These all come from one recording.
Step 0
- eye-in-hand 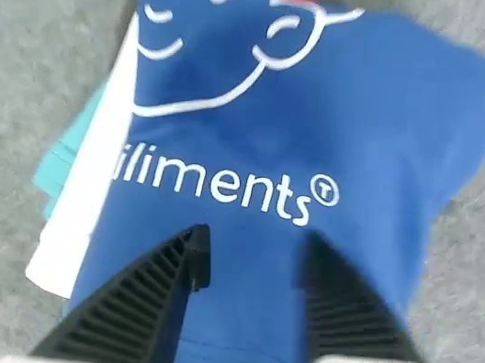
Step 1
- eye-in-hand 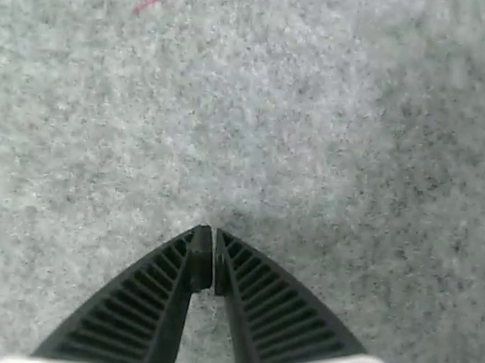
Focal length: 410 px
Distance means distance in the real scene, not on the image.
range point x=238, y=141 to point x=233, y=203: 0.021 m
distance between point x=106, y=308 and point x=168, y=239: 0.043 m
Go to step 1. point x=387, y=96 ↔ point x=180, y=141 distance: 0.072 m
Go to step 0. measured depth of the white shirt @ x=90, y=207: 0.201 m
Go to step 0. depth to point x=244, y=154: 0.190 m
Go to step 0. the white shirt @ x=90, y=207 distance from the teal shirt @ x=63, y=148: 0.042 m
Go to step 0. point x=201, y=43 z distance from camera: 0.202 m
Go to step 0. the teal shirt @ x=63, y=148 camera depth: 0.220 m
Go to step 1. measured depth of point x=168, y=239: 0.134 m
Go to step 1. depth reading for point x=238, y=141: 0.137 m
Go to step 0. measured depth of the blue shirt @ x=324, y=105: 0.196 m
